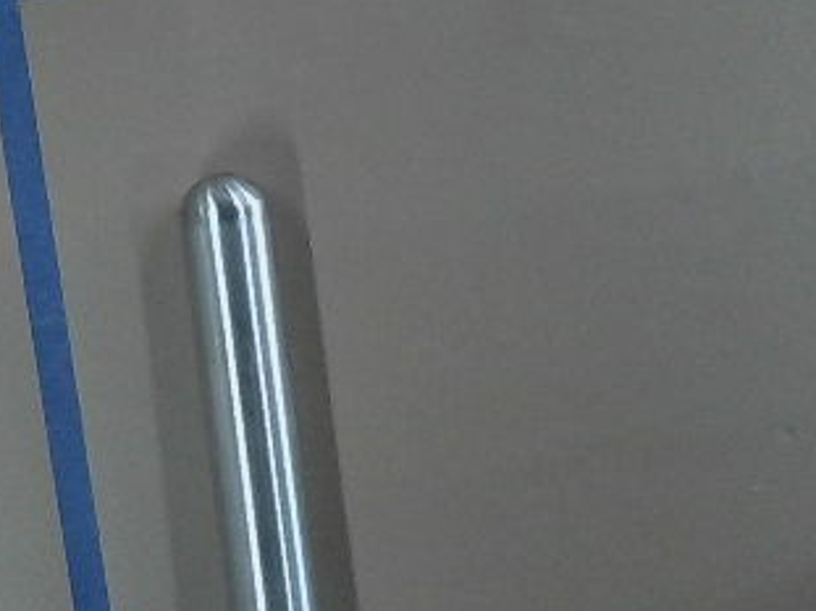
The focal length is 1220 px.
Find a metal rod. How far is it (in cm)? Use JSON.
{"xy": [253, 428], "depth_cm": 32.9}
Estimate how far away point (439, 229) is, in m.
0.34
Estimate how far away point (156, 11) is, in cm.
32.8
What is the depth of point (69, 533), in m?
0.34
